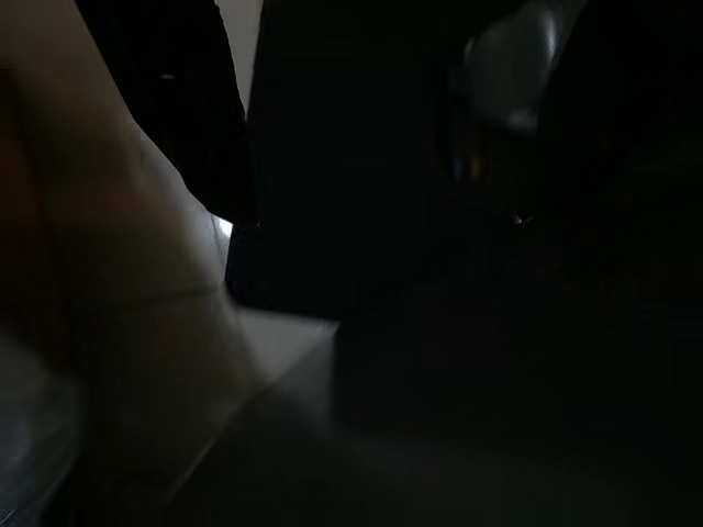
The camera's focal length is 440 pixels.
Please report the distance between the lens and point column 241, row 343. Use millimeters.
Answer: approx. 718 millimeters
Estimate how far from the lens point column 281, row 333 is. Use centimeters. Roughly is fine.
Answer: approx. 71 centimeters
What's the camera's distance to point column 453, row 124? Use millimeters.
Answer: approx. 627 millimeters
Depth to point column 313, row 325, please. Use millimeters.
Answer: approx. 700 millimeters
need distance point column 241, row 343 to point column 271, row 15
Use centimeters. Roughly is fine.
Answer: approx. 51 centimeters
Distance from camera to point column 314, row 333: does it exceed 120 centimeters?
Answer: no
